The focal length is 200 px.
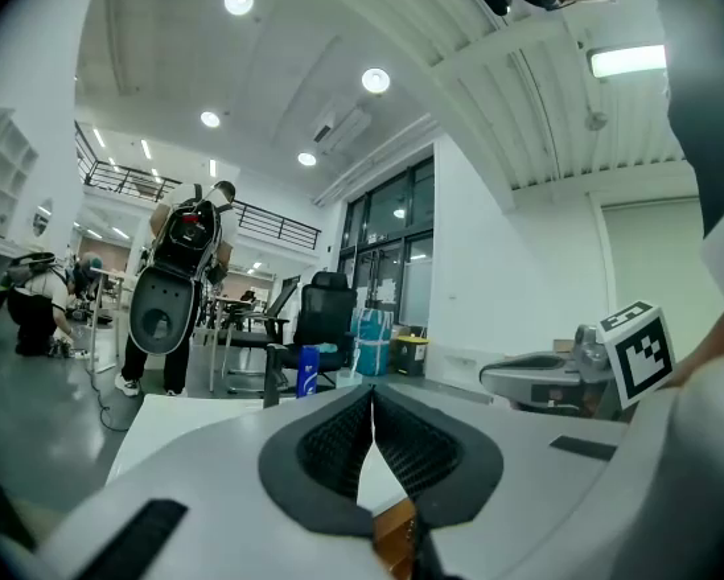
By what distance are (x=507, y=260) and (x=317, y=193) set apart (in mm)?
5796

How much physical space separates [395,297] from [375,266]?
3.165 ft

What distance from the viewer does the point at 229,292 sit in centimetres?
534.2

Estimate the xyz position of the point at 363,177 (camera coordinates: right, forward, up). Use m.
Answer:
(0.040, 4.879, 2.980)

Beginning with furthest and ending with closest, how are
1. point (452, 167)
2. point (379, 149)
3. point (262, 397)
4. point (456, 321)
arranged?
point (379, 149)
point (452, 167)
point (456, 321)
point (262, 397)

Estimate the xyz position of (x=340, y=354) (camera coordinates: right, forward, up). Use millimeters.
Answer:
(-159, 1411, -471)

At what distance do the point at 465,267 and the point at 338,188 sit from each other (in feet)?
14.33

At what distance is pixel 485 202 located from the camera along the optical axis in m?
2.52

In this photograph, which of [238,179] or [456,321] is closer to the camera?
[456,321]

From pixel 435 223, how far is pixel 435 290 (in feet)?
3.75

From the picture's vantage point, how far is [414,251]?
3833 millimetres

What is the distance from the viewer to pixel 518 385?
155mm

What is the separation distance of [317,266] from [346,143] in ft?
11.34

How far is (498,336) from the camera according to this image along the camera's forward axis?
2130mm

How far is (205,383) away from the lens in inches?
52.07

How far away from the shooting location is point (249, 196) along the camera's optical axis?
4898 mm

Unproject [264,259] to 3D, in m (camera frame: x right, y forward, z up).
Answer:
(-2.867, 5.559, 0.893)

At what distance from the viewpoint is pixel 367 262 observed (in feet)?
15.42

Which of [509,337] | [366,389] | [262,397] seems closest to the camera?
[366,389]

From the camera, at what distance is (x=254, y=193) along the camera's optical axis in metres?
4.98

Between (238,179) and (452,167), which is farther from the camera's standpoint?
(238,179)

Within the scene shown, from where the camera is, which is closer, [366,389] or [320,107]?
[366,389]

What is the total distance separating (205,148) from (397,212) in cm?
526.9
